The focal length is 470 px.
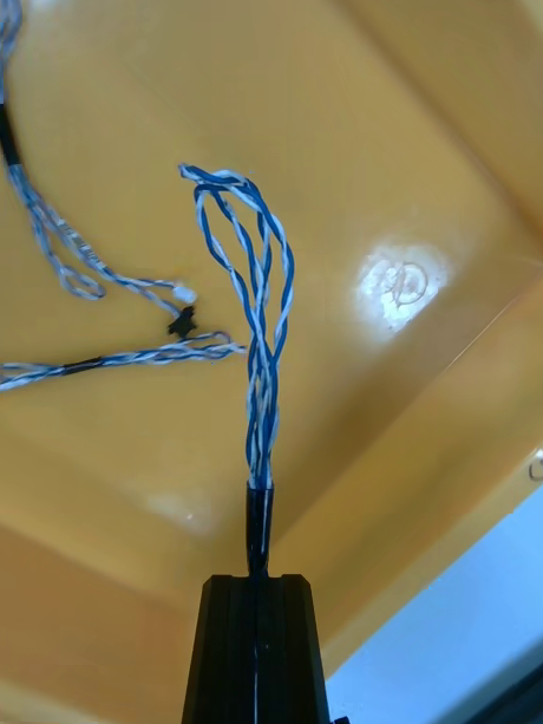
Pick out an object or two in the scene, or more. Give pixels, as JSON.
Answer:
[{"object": "blue-white cable", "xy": [262, 327]}]

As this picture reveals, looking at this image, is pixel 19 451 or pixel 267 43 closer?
pixel 267 43

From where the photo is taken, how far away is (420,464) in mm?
204

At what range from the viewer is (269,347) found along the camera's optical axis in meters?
0.21

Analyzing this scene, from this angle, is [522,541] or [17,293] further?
[522,541]

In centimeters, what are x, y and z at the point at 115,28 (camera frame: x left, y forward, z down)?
(5.5, 16.0, -11.7)

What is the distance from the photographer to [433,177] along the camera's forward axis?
0.20m

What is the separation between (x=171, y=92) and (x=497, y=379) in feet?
0.57

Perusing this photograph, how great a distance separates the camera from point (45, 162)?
6.72 inches

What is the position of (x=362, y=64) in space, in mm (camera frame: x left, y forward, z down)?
(-35, 176, -113)

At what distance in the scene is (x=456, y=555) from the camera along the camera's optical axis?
17.5cm

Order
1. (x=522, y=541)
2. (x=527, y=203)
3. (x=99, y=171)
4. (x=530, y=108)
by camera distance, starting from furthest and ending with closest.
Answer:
(x=522, y=541)
(x=527, y=203)
(x=99, y=171)
(x=530, y=108)

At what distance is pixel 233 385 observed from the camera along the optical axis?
215 mm

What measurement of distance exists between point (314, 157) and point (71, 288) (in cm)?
11.2

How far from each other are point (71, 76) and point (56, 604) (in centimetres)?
22.3

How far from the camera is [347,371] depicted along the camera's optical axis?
222 millimetres

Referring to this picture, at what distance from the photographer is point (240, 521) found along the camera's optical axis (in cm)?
24.3

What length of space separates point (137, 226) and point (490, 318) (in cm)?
16.5
